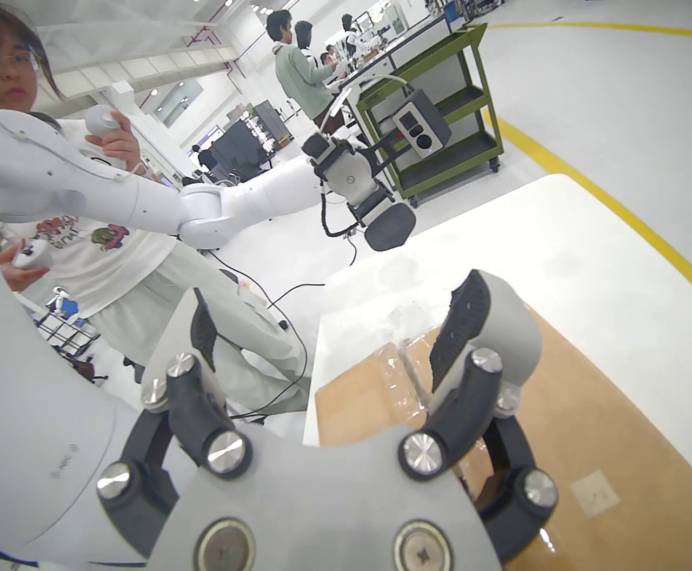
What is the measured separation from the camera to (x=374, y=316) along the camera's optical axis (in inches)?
21.78

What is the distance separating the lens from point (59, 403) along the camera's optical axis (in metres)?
0.278

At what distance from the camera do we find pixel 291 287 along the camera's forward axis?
2.033 metres

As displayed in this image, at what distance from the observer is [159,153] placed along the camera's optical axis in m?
4.304

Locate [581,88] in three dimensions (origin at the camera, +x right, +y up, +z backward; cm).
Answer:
(160.1, 120.9, -148.2)

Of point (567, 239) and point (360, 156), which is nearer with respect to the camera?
point (360, 156)

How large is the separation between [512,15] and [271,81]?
4.300 metres

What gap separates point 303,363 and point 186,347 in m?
0.953

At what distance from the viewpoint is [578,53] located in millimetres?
1747

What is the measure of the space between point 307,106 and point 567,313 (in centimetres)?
251.6

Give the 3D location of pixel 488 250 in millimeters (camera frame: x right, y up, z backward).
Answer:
(285, 46, -473)

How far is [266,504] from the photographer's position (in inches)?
1.90

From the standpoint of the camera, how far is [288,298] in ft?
6.417

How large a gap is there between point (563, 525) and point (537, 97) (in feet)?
8.213

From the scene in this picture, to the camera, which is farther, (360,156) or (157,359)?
(360,156)

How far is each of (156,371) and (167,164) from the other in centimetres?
555.0

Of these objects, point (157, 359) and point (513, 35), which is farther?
point (513, 35)

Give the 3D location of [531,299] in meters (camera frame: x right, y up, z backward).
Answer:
(0.293, -0.038, -0.371)

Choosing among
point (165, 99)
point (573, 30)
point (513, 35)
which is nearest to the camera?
point (573, 30)

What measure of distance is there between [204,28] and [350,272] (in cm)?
692.4

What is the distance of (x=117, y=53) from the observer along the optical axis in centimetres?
400.0

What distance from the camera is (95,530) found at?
26.5cm

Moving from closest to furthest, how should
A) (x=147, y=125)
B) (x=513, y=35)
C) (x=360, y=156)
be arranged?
(x=360, y=156) < (x=513, y=35) < (x=147, y=125)
